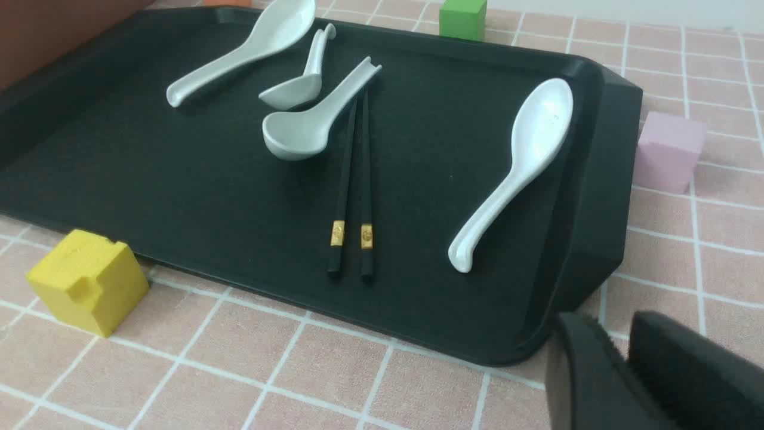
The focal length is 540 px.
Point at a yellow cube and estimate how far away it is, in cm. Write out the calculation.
Position in the image: (88, 282)
Endpoints: (55, 317), (126, 246)
Size in pixels = √((126 - 55)² + (317 - 246)²) = 100 px
Physical size ≈ 5.3 cm
Distance from the camera = focal length · physical size / size in pixels = 540 · 5.3 / 100 = 28.6 cm
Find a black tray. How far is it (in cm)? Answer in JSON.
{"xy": [139, 171], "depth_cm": 37.2}
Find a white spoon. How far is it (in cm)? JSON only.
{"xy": [542, 121], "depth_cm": 35.8}
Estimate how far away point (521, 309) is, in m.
0.28
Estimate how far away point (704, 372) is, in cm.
9.3
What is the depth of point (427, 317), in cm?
27.7
